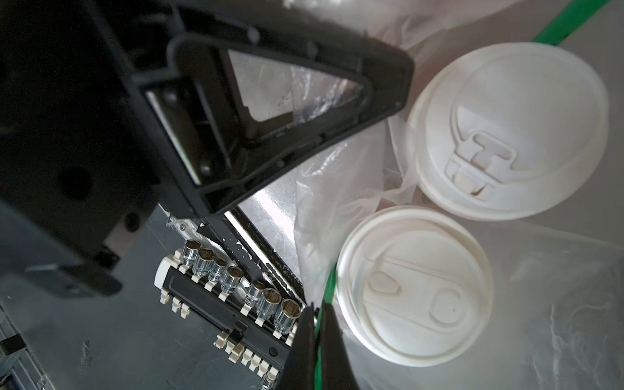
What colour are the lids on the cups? The lids are white.
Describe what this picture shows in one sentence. A wrist-camera view shows two white-lidded cups with green sticks beside them on clear plastic, next to a rack of shiny metal sockets and a black gripper part.
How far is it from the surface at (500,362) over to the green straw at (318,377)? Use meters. 0.352
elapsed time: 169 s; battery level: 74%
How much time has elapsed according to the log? The elapsed time is 169 s.
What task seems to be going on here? Possibly handling or bagging lidded drink cups
